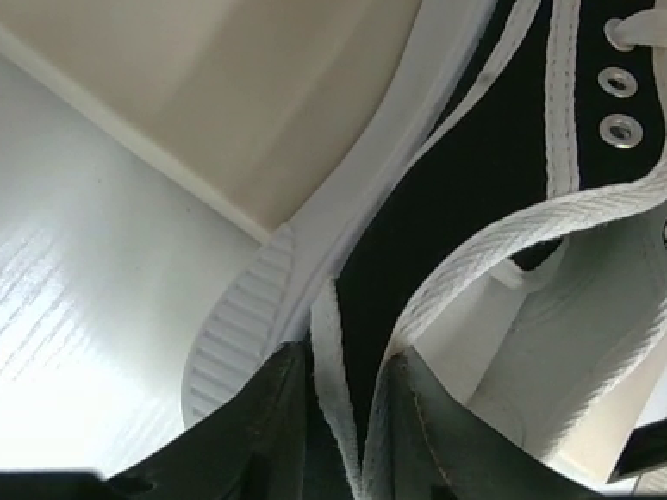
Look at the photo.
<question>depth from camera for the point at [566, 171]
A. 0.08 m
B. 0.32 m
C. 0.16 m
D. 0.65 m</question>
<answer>C</answer>
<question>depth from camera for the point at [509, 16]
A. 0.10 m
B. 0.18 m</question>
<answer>B</answer>
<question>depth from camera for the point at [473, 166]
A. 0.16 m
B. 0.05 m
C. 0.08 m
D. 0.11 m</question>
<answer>A</answer>
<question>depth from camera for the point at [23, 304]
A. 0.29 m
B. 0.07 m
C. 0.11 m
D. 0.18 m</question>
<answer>D</answer>
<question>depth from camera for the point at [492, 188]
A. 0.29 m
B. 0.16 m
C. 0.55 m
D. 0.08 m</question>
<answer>B</answer>
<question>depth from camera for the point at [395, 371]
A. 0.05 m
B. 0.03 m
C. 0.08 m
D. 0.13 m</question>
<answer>D</answer>
